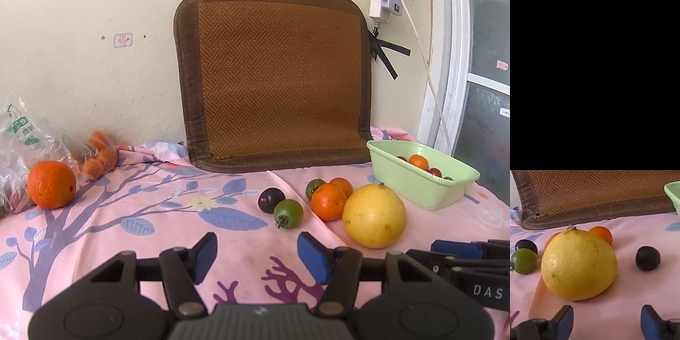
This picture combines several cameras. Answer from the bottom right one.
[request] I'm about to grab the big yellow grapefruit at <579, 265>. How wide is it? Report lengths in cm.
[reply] 6.3
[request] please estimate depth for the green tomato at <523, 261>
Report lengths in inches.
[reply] 9.7
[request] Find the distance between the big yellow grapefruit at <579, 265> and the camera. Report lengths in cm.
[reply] 17.6
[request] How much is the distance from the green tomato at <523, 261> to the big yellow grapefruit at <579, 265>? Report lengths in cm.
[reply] 9.8
